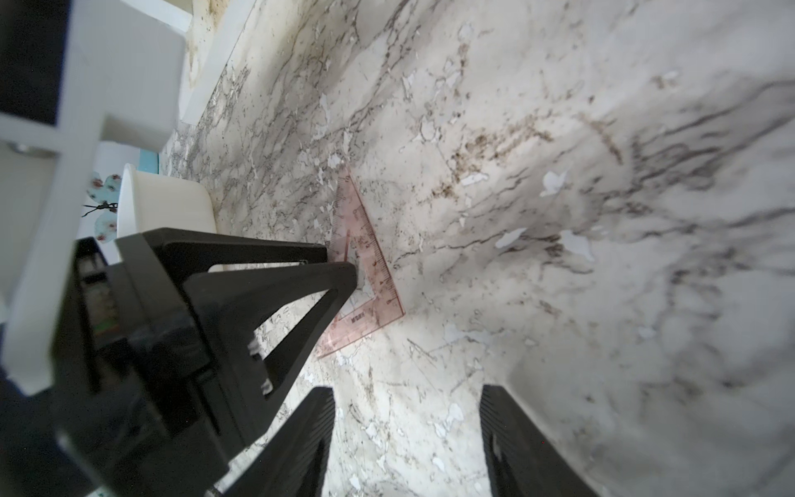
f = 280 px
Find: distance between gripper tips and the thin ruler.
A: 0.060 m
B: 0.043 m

A

